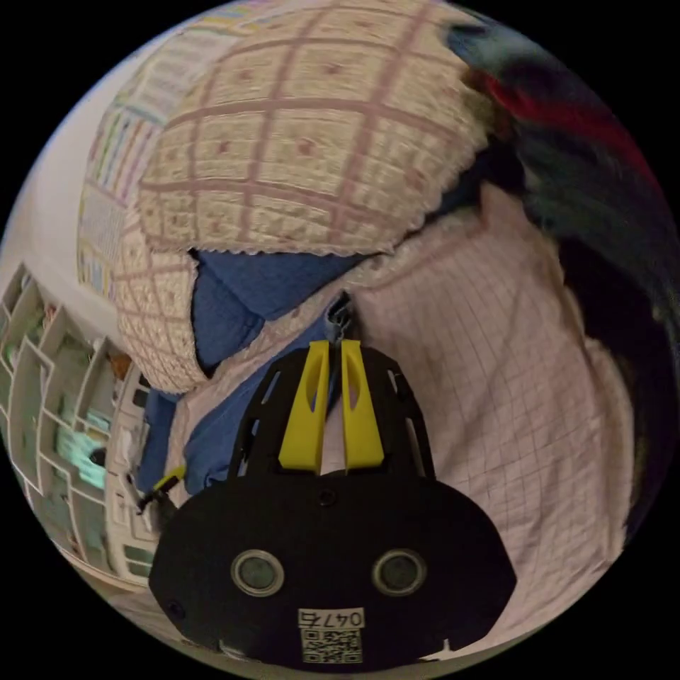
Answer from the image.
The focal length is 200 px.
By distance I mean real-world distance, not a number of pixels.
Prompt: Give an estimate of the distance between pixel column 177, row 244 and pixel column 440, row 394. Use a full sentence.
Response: The distance from pixel column 177, row 244 to pixel column 440, row 394 is 25 inches.

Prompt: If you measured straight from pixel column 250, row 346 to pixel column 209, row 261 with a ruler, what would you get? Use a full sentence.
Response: The Euclidean distance from pixel column 250, row 346 to pixel column 209, row 261 measures 11 inches.

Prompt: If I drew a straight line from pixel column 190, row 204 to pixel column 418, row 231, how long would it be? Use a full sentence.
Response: The straight-line distance between pixel column 190, row 204 and pixel column 418, row 231 is 19 inches.

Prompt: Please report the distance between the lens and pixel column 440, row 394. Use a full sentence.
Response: From where the picture was taken, pixel column 440, row 394 is about 8 inches away.

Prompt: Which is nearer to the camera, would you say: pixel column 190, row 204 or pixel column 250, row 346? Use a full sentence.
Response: Comparing pixel column 190, row 204 with pixel column 250, row 346, the nearer to the camera is pixel column 190, row 204.

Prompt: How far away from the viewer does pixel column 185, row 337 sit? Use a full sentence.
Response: The distance between the lens and pixel column 185, row 337 is 20 inches.

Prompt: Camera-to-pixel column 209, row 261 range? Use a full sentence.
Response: Seen from the camera, pixel column 209, row 261 lies at a depth of 16 inches.

